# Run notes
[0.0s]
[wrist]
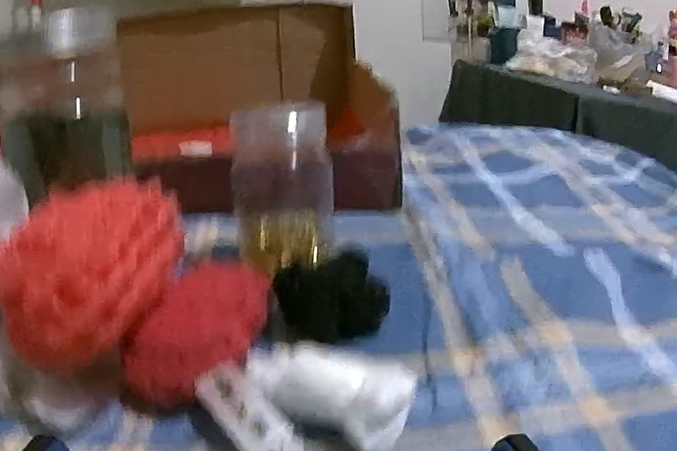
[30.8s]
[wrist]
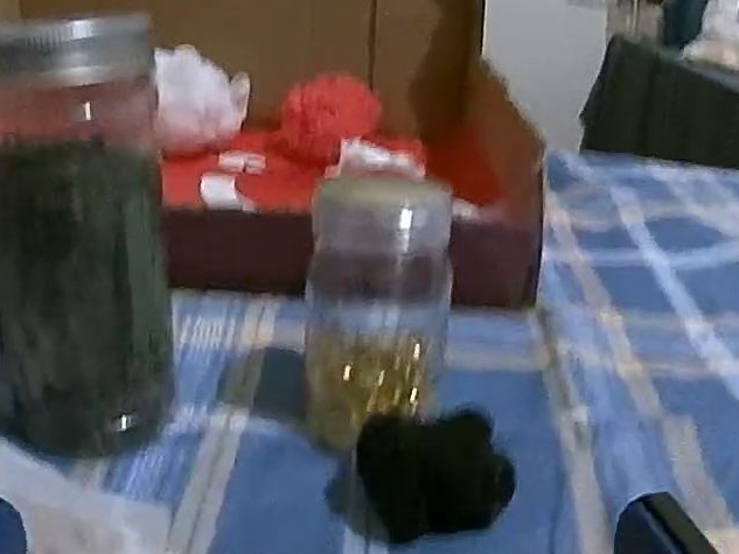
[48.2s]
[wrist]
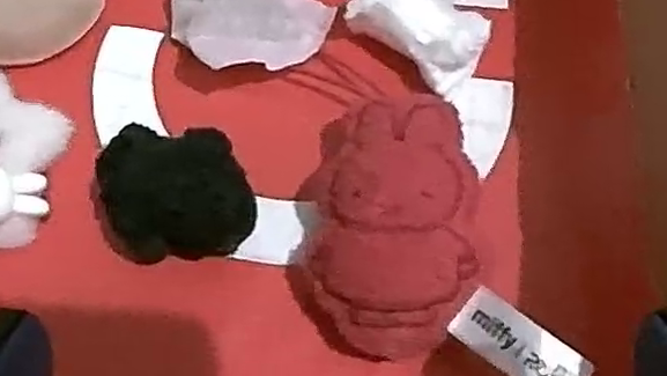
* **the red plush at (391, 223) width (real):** 0.04 meters
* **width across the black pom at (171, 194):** 0.04 meters
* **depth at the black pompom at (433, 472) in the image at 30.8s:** 0.18 meters
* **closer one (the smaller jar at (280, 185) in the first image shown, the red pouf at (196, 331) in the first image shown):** The red pouf
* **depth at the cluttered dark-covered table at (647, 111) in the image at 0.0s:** 0.68 meters
